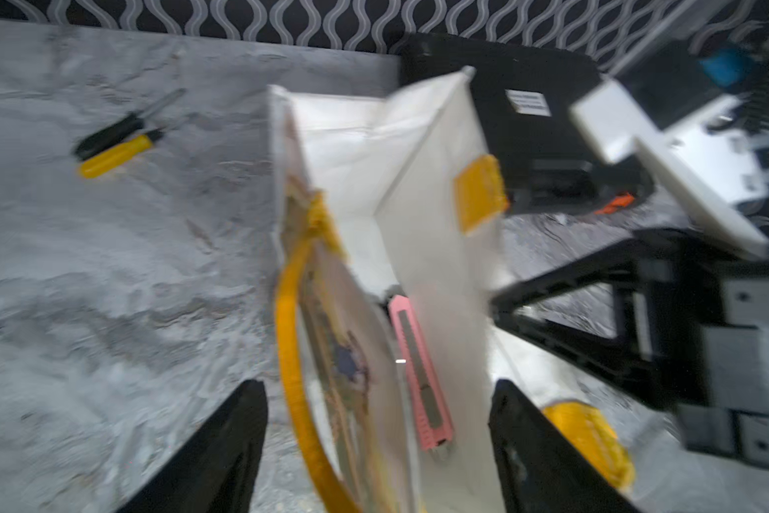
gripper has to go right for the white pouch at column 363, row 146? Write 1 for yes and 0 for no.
0
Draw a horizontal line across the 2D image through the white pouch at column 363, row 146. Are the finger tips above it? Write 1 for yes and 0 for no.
0.
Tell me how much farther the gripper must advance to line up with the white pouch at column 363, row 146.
Looks like 19.3 cm.
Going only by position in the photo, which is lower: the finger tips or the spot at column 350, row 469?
In the photo, the spot at column 350, row 469 appears lower than the finger tips.
